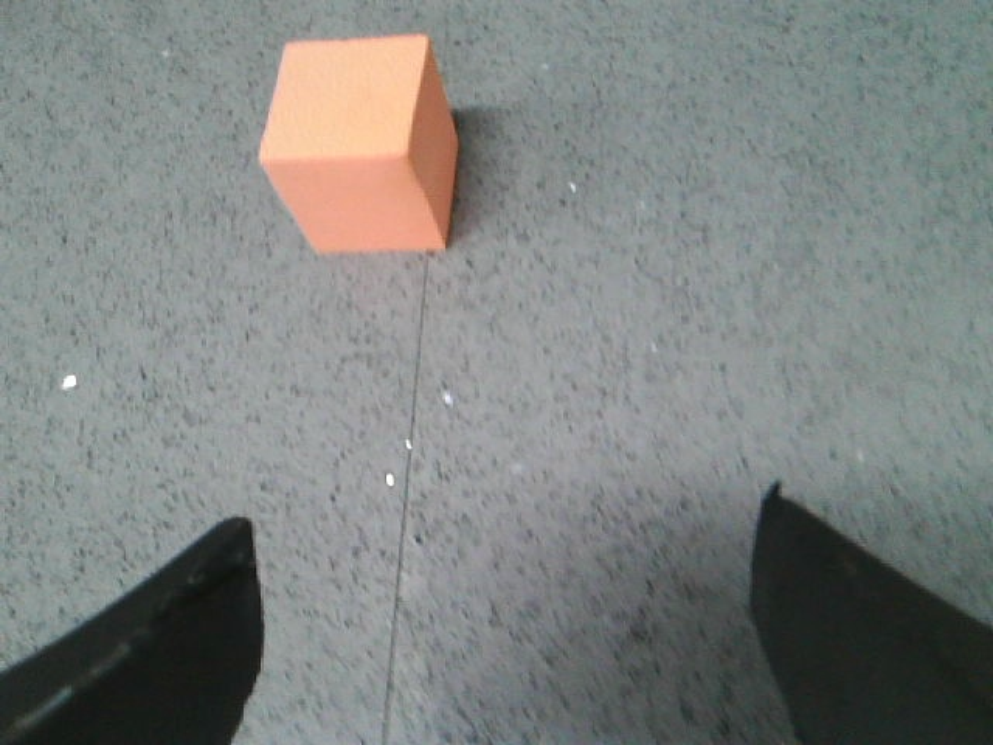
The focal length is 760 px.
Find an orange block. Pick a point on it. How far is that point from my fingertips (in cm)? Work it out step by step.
Where the fingertips would meet: pixel (511, 564), depth ≈ 11.7 cm
Orange block: pixel (360, 143), depth ≈ 28.5 cm
Ahead = object depth - fingertip depth = 28.5 - 11.7 = 16.8 cm
Right of the fingertips ≈ -5.2 cm
Down from the fingertips ≈ -11.0 cm
Total distance = √(ahead² + right² + down²) = √(16.8² + (-5.2)² + (-11.0)²) = 20.7 cm
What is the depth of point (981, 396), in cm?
27.4
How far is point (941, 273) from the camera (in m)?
0.30
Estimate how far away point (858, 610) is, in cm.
8.5
